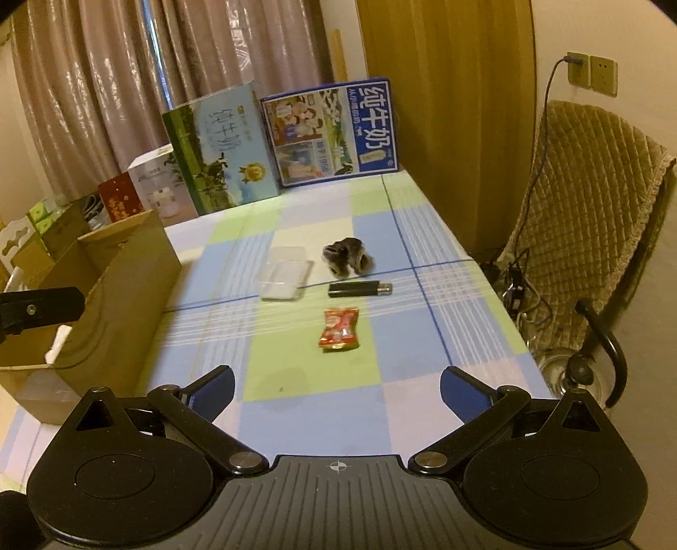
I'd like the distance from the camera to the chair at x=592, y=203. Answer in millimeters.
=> about 523 mm
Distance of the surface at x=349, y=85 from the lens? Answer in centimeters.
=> about 57 cm
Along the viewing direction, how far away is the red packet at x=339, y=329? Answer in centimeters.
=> about 36 cm
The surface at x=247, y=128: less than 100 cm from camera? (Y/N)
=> Y
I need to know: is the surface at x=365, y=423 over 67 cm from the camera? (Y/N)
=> N
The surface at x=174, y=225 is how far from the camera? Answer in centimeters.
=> about 70 cm
